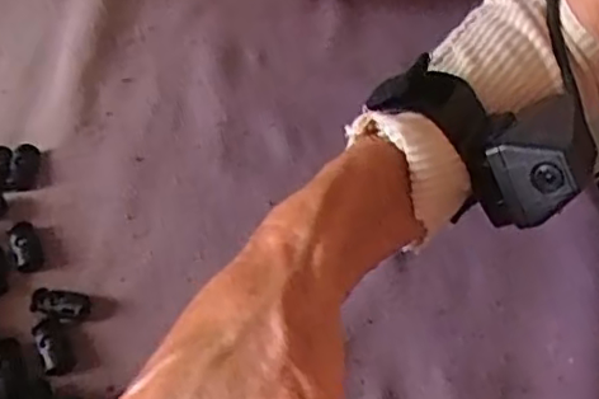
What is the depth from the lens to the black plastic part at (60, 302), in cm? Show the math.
Opposite edges: (30, 300), (91, 310)
Real size across the view ≈ 3.1 cm
Size in the image = √((91 − 30)² + (310 − 300)²) = 62 px
Focal length ≈ 720 px
Distance = focal length × real size ÷ size in the image = 720 × 3.1 ÷ 62 = 36.0 cm
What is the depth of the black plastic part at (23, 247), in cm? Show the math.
Opposite edges: (19, 222), (32, 272)
Real size across the view ≈ 2.8 cm
Size in the image = √((32 − 19)² + (272 − 222)²) = 52 px
Distance = focal length × real size ÷ size in the image = 720 × 2.8 ÷ 52 = 38.8 cm
